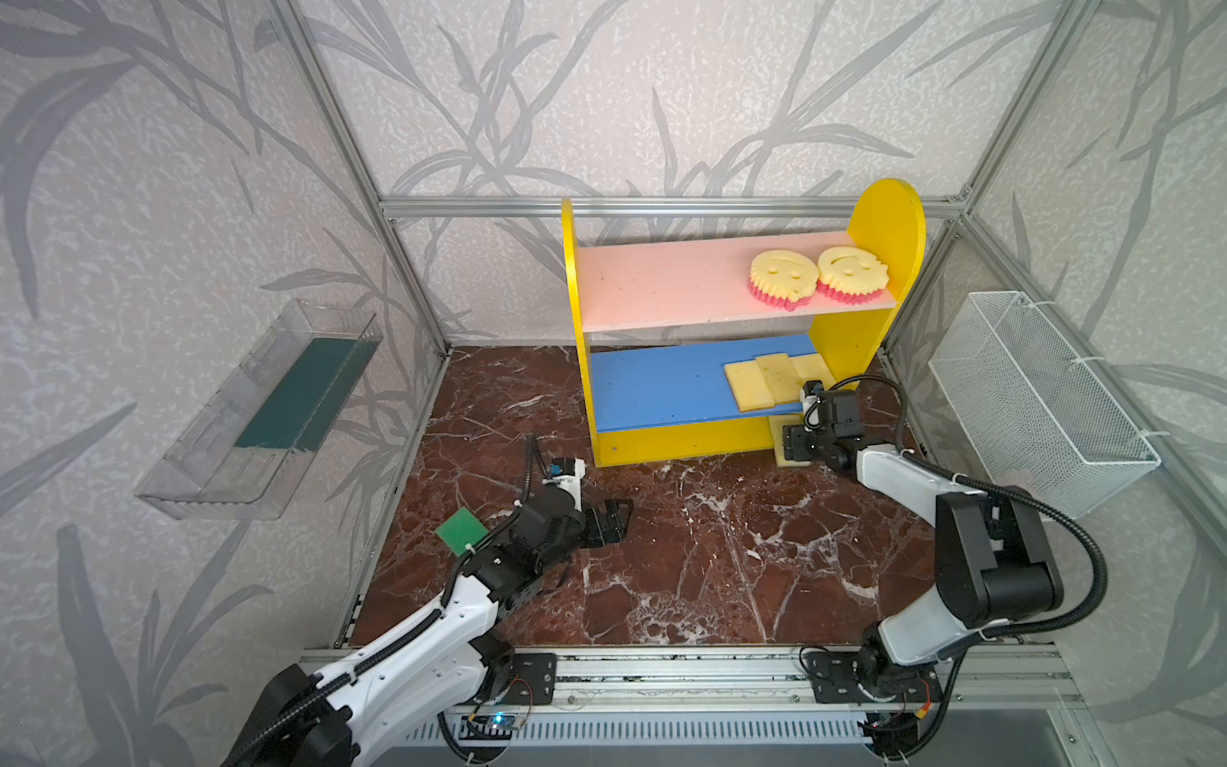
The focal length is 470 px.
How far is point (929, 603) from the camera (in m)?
0.557
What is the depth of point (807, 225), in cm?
103.3
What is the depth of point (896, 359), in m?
1.265
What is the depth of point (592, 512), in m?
0.718
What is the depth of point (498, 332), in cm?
125.9
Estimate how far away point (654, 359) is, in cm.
100.7
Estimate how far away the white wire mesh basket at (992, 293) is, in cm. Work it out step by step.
Real size ≈ 9.7 cm
Opposite edges: (965, 295), (1020, 291)
Size in the image = sqrt((1020 - 965)^2 + (295 - 291)^2) = 55 px
Distance from the camera = focal length * real size / size in the image = 470 * 9.7 / 55 = 82.9 cm
